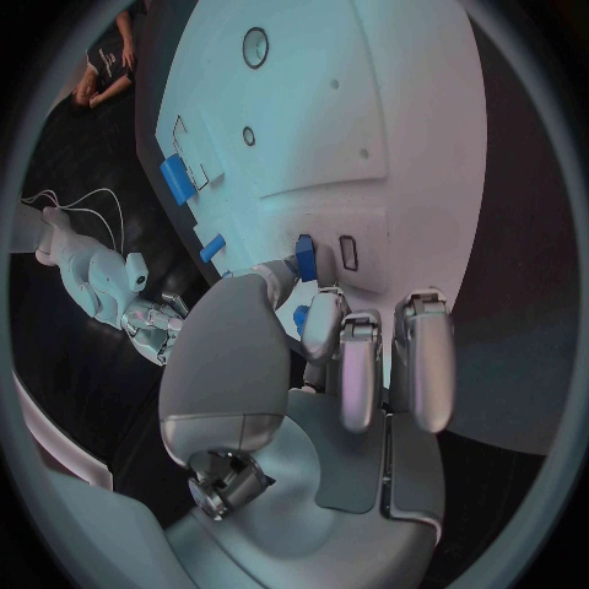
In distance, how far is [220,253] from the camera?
0.821 feet

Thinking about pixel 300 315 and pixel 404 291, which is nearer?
pixel 404 291

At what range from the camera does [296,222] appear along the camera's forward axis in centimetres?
13.1

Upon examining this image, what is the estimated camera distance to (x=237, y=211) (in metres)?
0.177

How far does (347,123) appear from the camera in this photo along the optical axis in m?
0.067

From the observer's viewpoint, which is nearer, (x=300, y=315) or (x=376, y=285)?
(x=376, y=285)

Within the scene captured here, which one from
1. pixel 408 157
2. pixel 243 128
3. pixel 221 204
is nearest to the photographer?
pixel 408 157

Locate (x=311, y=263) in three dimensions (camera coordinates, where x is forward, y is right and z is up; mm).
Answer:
(128, 11, 20)

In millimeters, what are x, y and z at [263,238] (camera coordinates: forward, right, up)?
(175, -37, 50)

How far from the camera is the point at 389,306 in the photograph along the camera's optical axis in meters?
0.131

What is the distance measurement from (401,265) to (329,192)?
0.066 m

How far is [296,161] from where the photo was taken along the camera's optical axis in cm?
9.6

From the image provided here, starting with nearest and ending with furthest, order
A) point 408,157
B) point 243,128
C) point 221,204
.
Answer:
point 408,157 < point 243,128 < point 221,204

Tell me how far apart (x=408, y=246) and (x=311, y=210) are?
7.1 centimetres

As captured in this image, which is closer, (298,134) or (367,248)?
(298,134)

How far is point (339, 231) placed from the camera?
112 mm

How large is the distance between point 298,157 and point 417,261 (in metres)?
0.097

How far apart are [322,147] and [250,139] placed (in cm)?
6.0

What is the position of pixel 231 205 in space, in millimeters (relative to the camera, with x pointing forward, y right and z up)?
(176, -78, 85)

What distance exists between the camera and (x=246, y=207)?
0.164 metres

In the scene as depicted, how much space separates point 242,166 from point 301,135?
6.7 cm

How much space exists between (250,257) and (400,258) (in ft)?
0.582

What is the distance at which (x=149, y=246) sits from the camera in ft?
1.837
